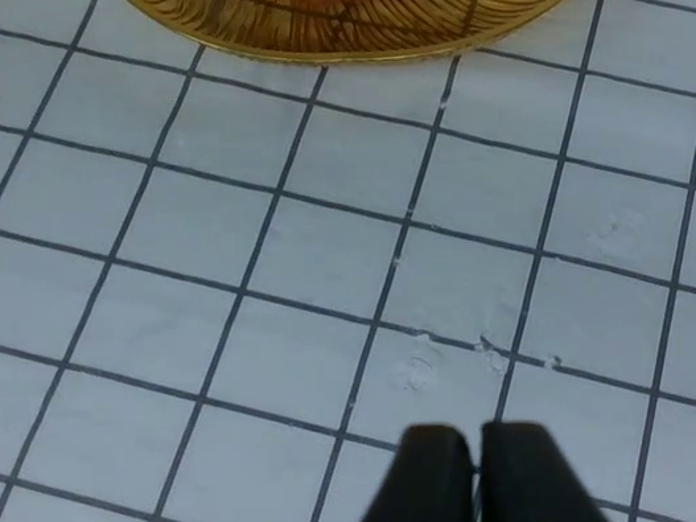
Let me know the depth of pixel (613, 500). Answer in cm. That's 37.5 cm.
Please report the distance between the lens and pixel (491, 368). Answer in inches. I'd estimate 15.6 in.
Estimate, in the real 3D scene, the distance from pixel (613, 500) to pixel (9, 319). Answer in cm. They're about 20.9 cm apart.
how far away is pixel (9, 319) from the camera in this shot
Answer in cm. Maybe 41.8 cm.
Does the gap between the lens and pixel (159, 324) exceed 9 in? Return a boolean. True
